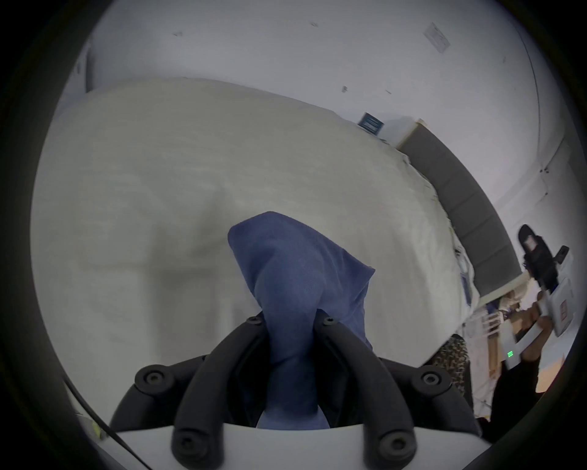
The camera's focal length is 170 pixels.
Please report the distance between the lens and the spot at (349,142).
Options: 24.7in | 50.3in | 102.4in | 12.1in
24.7in
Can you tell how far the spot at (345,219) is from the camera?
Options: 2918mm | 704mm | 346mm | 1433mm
346mm
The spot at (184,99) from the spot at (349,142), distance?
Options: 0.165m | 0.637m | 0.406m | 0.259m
0.637m
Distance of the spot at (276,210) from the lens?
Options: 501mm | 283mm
283mm
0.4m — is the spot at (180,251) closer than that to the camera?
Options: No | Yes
Yes
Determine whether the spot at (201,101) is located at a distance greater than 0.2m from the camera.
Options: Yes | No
Yes
